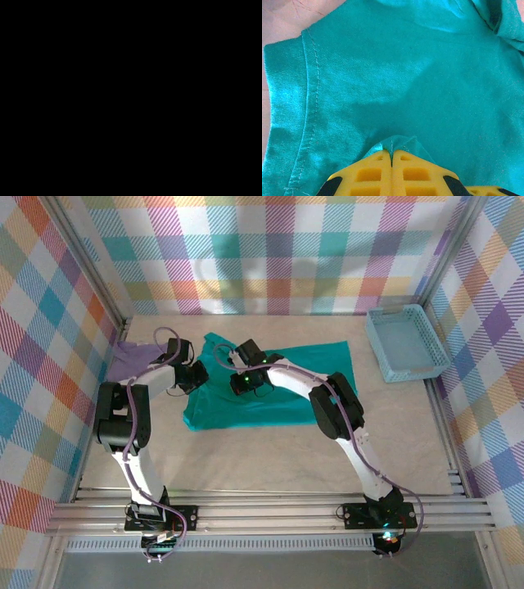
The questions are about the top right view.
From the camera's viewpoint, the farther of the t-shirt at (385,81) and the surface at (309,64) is the t-shirt at (385,81).
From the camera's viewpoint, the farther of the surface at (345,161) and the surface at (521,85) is the surface at (521,85).
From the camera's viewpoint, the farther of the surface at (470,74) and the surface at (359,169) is the surface at (470,74).
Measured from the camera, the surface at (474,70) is 0.158 meters away.
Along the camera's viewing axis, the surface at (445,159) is 0.160 meters out.
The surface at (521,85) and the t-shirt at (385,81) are 0.182 meters apart.
